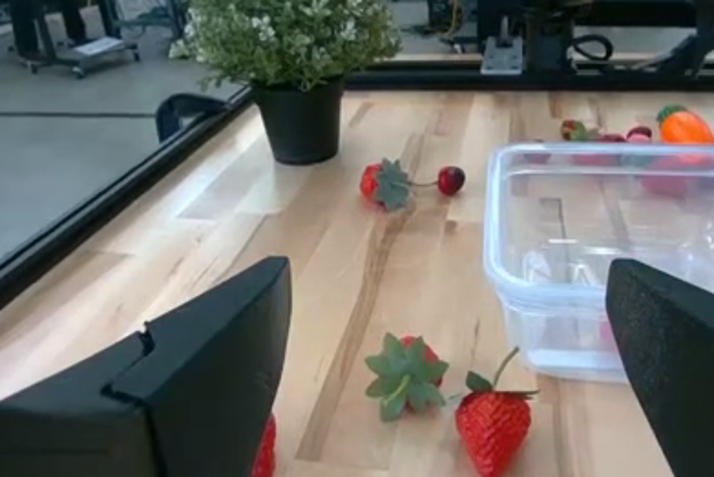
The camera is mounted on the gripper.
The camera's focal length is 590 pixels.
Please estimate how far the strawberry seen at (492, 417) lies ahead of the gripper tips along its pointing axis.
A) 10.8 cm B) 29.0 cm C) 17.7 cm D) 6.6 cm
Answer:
A
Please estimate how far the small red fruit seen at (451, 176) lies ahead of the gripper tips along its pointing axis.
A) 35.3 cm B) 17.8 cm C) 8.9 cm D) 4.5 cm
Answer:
A
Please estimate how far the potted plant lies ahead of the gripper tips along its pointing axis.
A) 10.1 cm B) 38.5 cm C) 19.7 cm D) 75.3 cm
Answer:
B
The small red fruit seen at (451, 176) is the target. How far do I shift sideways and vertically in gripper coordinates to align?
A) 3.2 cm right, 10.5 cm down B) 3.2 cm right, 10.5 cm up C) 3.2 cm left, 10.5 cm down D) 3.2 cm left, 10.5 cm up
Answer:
A
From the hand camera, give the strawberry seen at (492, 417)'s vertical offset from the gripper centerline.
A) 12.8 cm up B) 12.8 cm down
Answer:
B
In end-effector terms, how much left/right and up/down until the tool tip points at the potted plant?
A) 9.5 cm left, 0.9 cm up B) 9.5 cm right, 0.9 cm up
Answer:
A
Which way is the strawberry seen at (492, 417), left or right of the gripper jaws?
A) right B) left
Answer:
A
